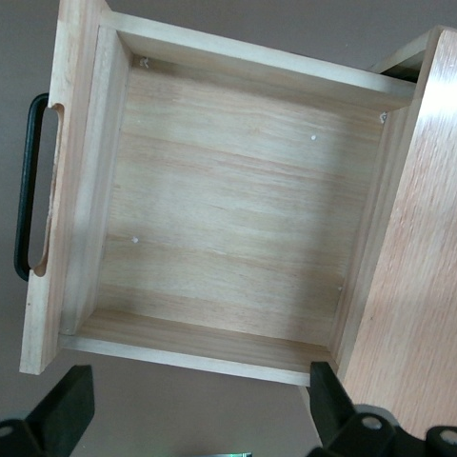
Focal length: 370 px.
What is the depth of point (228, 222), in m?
0.385
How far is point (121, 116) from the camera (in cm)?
35.2
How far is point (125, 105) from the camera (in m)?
0.354
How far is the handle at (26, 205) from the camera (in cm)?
31.9
